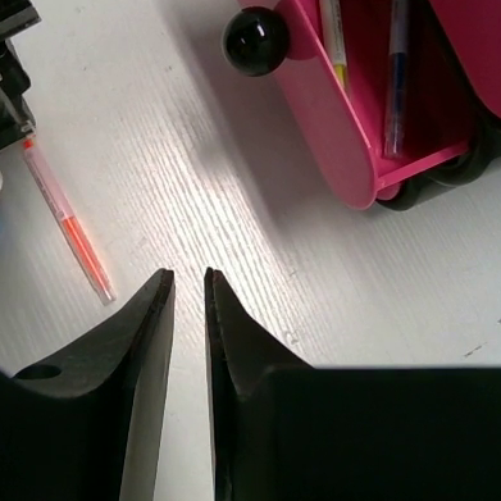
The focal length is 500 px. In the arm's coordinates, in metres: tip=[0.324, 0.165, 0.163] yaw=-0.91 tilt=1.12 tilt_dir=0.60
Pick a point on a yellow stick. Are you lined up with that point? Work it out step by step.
Yellow stick: at (329, 1)
Where the gripper would land if it went straight down: (166, 310)
Error right in the image ≈ 0.074 m
Error up in the image ≈ 0.149 m
Image right, in the arm's axes = (cos(yaw), sin(yaw)) = (cos(-0.91), sin(-0.91)) = (0.614, -0.790)
Image up, in the arm's axes = (-sin(yaw), cos(yaw)) = (0.790, 0.614)
Move = error right × image right + error up × image up = 0.074 × (0.614, -0.790) + 0.149 × (0.790, 0.614) = (0.163, 0.033) m
Goal = tip + move = (0.324, 0.165) + (0.163, 0.033) = (0.487, 0.198) m
Distance to move = √(0.163² + 0.033²) = 0.166 m
Lined up (within 0.02 m)? 0.166 ≥ 0.02, so no
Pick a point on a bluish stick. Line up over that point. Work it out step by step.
Bluish stick: at (396, 65)
Where the gripper would land if it went straight down: (166, 310)
Error right in the image ≈ 0.108 m
Error up in the image ≈ 0.118 m
Image right, in the arm's axes = (cos(yaw), sin(yaw)) = (cos(-0.91), sin(-0.91)) = (0.614, -0.790)
Image up, in the arm's axes = (-sin(yaw), cos(yaw)) = (0.790, 0.614)
Move = error right × image right + error up × image up = 0.108 × (0.614, -0.790) + 0.118 × (0.790, 0.614) = (0.160, -0.013) m
Goal = tip + move = (0.324, 0.165) + (0.160, -0.013) = (0.484, 0.152) m
Distance to move = √(0.160² + (-0.013)²) = 0.161 m
Already lined up (within 0.02 m)? 0.161 ≥ 0.02, so no
